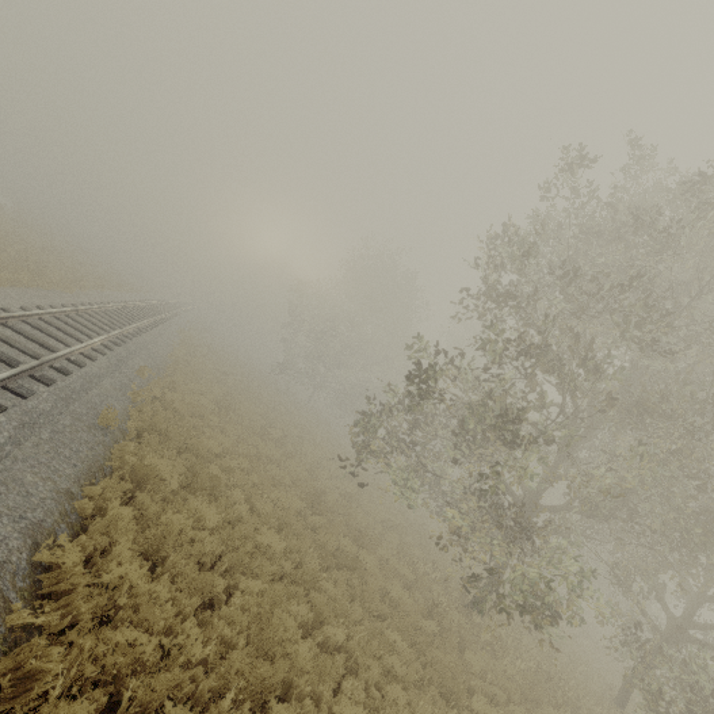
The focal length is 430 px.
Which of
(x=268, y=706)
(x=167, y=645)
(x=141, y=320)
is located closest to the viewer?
(x=167, y=645)

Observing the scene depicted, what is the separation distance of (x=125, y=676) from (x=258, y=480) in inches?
326

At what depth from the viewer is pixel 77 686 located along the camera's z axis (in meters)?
4.08

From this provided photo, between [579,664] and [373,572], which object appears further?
[579,664]

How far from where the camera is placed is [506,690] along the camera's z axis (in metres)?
9.94

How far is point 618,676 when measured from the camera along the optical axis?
18144 mm

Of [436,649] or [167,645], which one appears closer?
[167,645]

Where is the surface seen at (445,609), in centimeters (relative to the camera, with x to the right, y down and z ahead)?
(245, 702, 1162)

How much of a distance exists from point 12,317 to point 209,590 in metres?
9.35

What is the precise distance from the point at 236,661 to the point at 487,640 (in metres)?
9.63

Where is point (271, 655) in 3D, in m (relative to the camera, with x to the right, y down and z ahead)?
(-1.21, 4.26, 6.01)

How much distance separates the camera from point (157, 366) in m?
18.3

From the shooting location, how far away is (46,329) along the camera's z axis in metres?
12.5

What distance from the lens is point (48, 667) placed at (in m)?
4.06

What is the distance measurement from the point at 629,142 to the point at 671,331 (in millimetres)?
6290

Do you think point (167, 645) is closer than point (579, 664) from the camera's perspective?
Yes

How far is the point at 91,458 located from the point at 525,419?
28.3 feet

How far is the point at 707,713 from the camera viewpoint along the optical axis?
929 centimetres

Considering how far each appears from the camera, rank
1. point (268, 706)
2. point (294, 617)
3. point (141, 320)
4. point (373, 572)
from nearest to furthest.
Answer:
point (268, 706) → point (294, 617) → point (373, 572) → point (141, 320)

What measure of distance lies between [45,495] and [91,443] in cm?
241
